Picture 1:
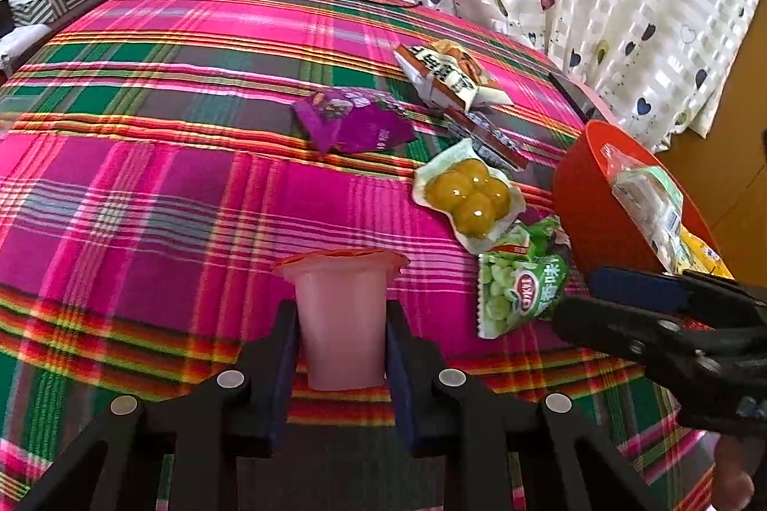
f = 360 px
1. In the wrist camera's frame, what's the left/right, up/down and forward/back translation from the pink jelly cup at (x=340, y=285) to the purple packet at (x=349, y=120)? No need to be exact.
Right by 0.01 metres, up by 0.08 metres, forward by 0.09 metres
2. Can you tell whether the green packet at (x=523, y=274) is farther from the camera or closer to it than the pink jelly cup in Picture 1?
Farther
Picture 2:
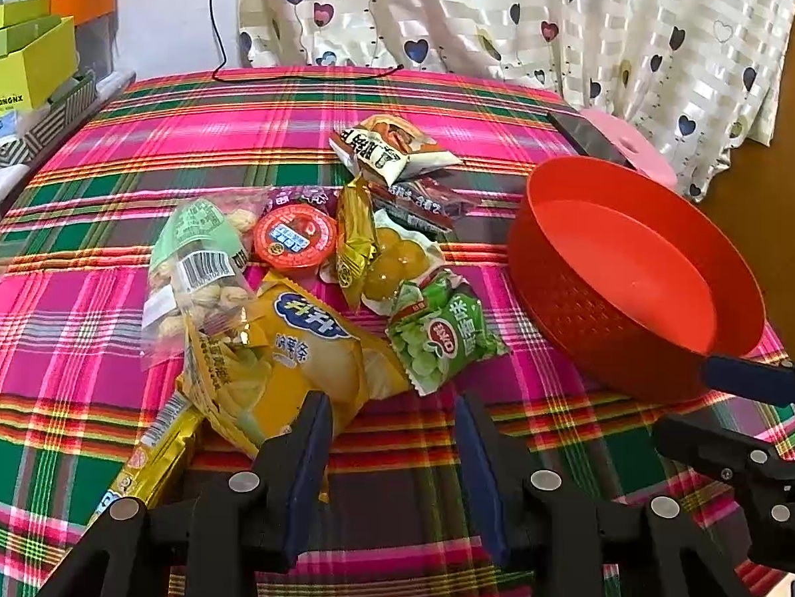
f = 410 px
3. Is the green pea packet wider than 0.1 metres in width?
No
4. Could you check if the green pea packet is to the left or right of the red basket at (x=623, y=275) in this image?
Left
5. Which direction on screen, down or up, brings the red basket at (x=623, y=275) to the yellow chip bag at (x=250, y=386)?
Down
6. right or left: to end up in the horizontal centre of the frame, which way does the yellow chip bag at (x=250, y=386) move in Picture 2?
Right
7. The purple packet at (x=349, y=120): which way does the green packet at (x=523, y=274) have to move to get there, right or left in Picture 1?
Left
